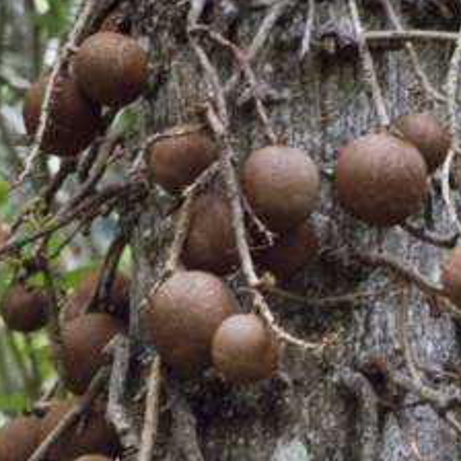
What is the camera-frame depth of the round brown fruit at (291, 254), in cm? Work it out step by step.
Edges: (260, 268), (319, 239)
Actual size parallel to the image plane ~ 12.3 cm
Apparent size = sqrt((319 - 260)**2 + (268 - 239)**2) = 66 px
Focal length ~ 3020 px
Depth = focal length * actual size / apparent size = 3020 * 12.3 / 66 = 562.8 cm
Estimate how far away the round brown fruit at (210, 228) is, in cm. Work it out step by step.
Edges: (215, 190), (215, 274)
Actual size parallel to the image plane ~ 15.6 cm
Apparent size = 274 - 190 = 84 px
Depth = focal length * actual size / apparent size = 3020 * 15.6 / 84 = 560.9 cm
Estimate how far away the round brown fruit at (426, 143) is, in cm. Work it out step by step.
Edges: (400, 116), (441, 165)
Actual size parallel to the image plane ~ 12.1 cm
Apparent size = sqrt((441 - 400)**2 + (165 - 116)**2) = 64 px
Depth = focal length * actual size / apparent size = 3020 * 12.1 / 64 = 571.0 cm
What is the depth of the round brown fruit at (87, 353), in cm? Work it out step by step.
Edges: (110, 314), (69, 389)
Actual size parallel to the image plane ~ 17.3 cm
Apparent size = sqrt((110 - 69)**2 + (389 - 314)**2) = 85 px
Depth = focal length * actual size / apparent size = 3020 * 17.3 / 85 = 614.7 cm
